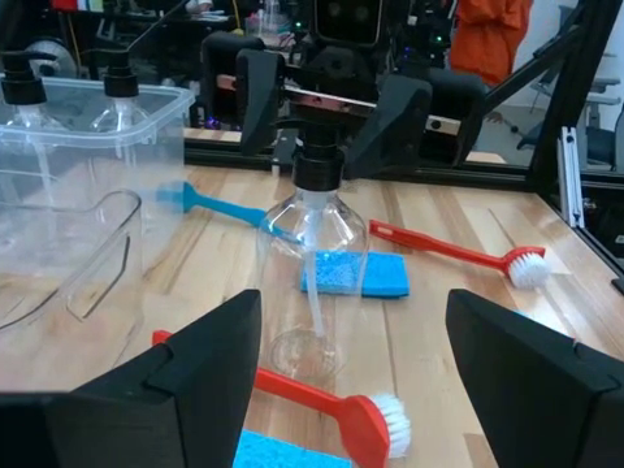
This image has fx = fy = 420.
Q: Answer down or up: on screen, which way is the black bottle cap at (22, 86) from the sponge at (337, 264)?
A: up
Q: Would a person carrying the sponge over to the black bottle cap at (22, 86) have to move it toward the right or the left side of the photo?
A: left
